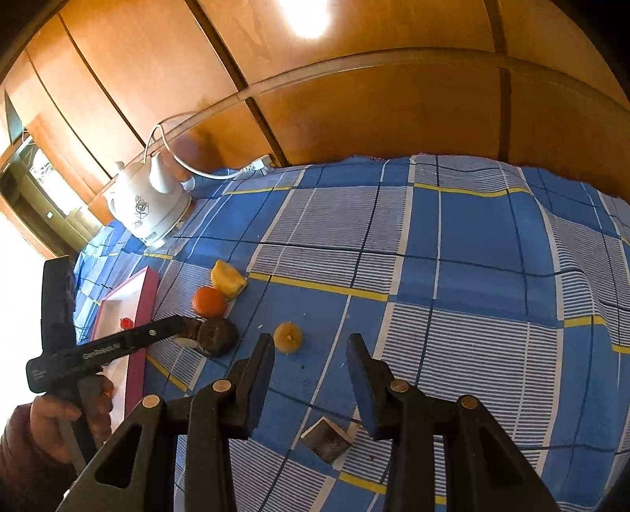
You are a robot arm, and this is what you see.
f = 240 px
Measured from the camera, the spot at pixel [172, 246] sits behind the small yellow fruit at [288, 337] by 19.4 cm.
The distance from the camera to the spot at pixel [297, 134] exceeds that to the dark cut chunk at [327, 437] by 22.7 cm.
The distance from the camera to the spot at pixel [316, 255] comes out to 26.4 cm.
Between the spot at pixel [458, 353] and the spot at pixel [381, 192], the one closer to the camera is the spot at pixel [458, 353].
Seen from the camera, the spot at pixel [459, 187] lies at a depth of 24.2 cm.
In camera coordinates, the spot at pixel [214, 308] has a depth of 24.4 cm.
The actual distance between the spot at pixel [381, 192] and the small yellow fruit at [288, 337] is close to 20.5 cm.
